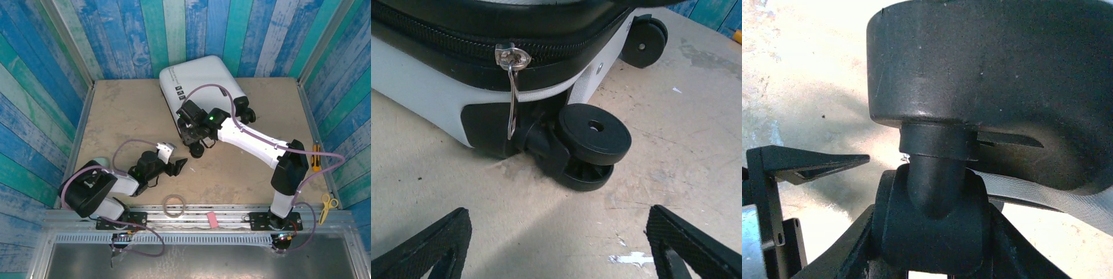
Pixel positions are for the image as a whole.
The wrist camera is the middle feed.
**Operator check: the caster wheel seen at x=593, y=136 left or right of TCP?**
right

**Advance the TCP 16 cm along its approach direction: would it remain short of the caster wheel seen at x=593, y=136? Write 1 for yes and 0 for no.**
0

